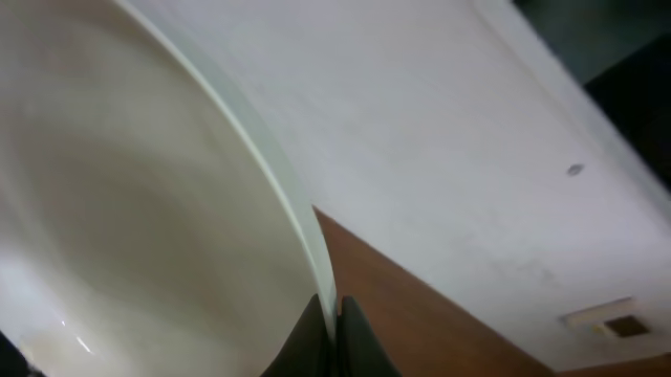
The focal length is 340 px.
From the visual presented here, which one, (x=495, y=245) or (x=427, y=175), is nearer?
(x=427, y=175)

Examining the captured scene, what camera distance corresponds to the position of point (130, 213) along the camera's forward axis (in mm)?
107

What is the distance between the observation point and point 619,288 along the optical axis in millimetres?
610

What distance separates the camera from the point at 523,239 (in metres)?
0.570

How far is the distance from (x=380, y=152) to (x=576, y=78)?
0.828 feet

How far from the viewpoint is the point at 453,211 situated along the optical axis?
1.813 feet

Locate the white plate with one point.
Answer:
[137,199]

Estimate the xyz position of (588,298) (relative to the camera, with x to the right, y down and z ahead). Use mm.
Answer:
(489, 214, 643)

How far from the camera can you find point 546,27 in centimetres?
36.9

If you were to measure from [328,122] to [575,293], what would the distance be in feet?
1.883

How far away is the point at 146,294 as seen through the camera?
11.9cm

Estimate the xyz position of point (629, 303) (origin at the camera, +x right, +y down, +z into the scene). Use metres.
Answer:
(0.547, 0.214, 0.621)

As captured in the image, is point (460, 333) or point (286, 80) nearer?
point (286, 80)

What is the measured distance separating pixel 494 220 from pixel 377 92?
29.3 centimetres

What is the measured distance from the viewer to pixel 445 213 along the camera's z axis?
0.559 metres

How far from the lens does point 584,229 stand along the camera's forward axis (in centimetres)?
53.4

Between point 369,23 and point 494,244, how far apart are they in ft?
1.392

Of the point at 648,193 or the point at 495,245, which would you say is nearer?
the point at 648,193
